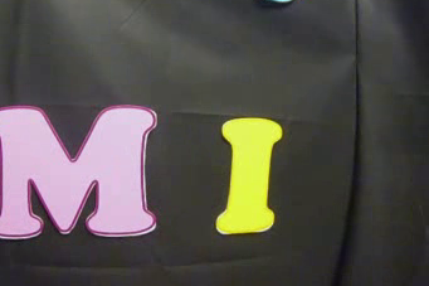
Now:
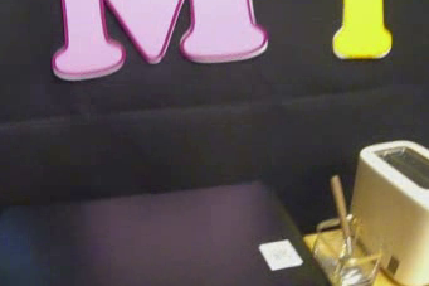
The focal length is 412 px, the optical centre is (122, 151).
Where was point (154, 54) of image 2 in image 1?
[65, 228]
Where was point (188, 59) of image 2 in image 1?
[91, 233]
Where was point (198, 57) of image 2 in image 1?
[98, 232]
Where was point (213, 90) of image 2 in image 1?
[109, 256]
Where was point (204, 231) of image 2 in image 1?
out of view
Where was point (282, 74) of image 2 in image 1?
[168, 247]
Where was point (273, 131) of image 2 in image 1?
out of view
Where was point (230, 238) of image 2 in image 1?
out of view
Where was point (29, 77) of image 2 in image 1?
out of view
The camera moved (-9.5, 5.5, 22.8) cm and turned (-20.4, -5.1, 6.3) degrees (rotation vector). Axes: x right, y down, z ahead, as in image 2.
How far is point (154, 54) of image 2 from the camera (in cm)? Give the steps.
Match in image 1: (65, 228)
Lens distortion: too large to triangulate
Depth by eye ≈ 64.6 cm
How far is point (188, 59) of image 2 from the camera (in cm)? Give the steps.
Match in image 1: (91, 233)
Lens distortion: too large to triangulate
Depth by eye ≈ 65.5 cm
